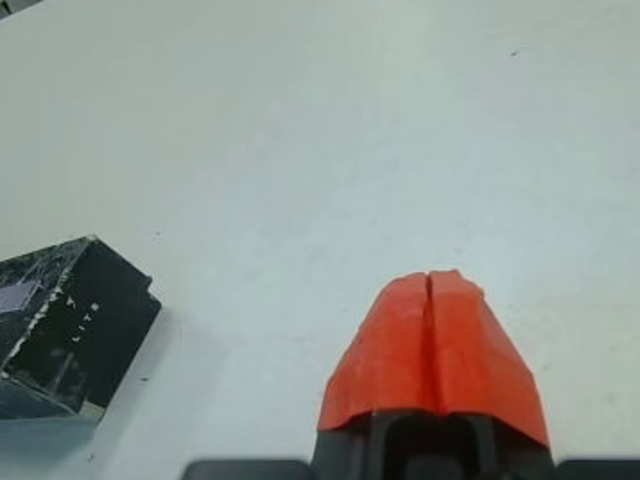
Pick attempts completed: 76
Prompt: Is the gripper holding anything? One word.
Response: No

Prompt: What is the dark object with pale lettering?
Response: It looks like a worn black box with light lettering on its side.

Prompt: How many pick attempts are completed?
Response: 76 pick attempts have been completed.

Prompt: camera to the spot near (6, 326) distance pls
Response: 7.3 in

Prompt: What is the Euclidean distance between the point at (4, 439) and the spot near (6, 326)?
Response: 1.9 in

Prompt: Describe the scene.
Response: A mostly bare white surface fills the view, with a few small dark specks on it. A worn black box sits at the left edge. The gripper's closed red-orange fingers reach in from the bottom, right of center.

